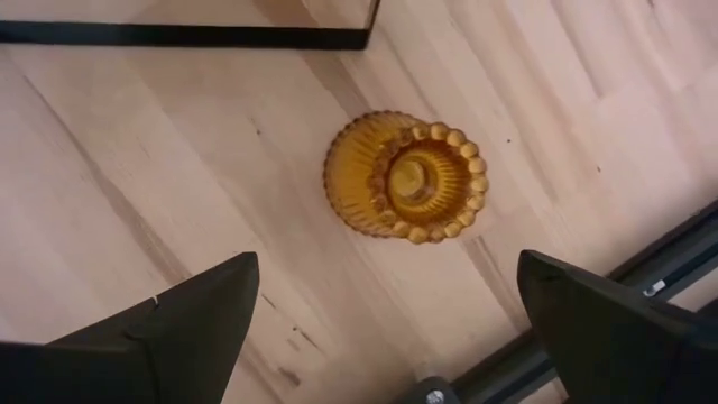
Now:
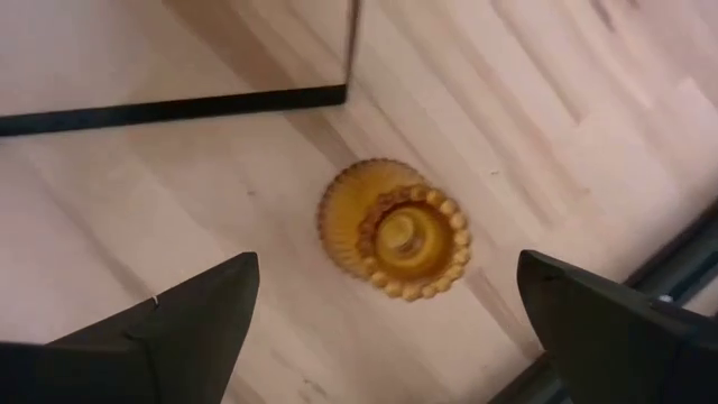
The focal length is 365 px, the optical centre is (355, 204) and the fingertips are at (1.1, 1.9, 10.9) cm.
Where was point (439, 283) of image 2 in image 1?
[448, 228]
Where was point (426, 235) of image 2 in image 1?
[439, 182]
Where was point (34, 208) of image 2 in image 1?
[30, 123]
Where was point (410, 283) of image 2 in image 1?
[419, 227]
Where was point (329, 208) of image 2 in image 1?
[337, 155]
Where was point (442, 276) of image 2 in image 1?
[452, 222]
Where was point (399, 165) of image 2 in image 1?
[413, 120]
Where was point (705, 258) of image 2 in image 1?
[705, 249]
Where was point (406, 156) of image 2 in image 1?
[421, 112]
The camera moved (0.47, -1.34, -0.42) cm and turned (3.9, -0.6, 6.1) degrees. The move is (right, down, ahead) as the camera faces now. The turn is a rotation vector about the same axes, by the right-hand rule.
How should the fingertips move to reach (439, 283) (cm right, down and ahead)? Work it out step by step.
Match in image 1: (448, 228)
Lens distortion: small
With the camera's turn undone = (448, 228) rotated by (-3.9, 0.6, -6.1) degrees = (456, 243)
Disparity in y = 243 - 283 = -40 px
Pixels from centre = 243 - 204 = 39 px
Depth = (focal length · move down - pixels from centre · move ahead) / disparity = (365 · (-1.34) - 39 · (-0.42)) / (-40) = (-489.1 - (-16.38)) / (-40) = -472.72 / (-40) = 11.8 cm
Right of the camera = (x - centre x) · depth / focal length = (439 - 355) · 11.8 / 365 = 2.7 cm
Down from the camera = (y - centre y) · depth / focal length = (283 - 204) · 11.8 / 365 = 2.6 cm
Offset = (right, down, depth) - fingertips = (2.7, 2.6, 11.8) - (1.1, 1.9, 10.9) = (1.6, 0.7, 0.9) cm
Between the fingers? maybe
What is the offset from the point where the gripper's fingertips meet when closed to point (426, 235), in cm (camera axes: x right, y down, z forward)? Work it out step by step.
Match in image 1: (439, 182)
Lens distortion: small
With the camera's turn undone = (439, 182) rotated by (-3.9, 0.6, -6.1) degrees = (441, 198)
Disparity in y = 198 - 235 = -37 px
Pixels from centre = 198 - 204 = -6 px
Depth = (focal length · move down - pixels from centre · move ahead) / disparity = (365 · (-1.34) - (-6) · (-0.42)) / (-37) = (-489.1 - 2.52) / (-37) = -491.62 / (-37) = 13.3 cm
Right of the camera = (x - centre x) · depth / focal length = (426 - 355) · 13.3 / 365 = 2.6 cm
Down from the camera = (y - centre y) · depth / focal length = (235 - 204) · 13.3 / 365 = 1.1 cm
Offset = (right, down, depth) - fingertips = (2.6, 1.1, 13.3) - (1.1, 1.9, 10.9) = (1.5, -0.8, 2.4) cm
Between the fingers? no
